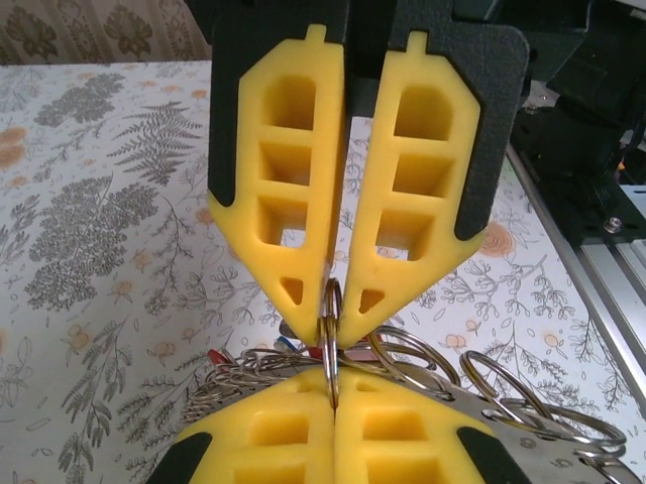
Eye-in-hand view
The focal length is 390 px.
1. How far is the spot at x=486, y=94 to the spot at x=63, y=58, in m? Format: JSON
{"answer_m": 0.734}
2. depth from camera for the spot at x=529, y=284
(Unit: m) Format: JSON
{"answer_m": 0.304}
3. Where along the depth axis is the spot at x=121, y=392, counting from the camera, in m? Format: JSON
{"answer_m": 0.253}
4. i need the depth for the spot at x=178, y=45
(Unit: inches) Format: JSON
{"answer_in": 23.3}
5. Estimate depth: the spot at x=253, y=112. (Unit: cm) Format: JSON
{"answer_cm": 7.9}
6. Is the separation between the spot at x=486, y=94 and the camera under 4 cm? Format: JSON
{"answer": false}
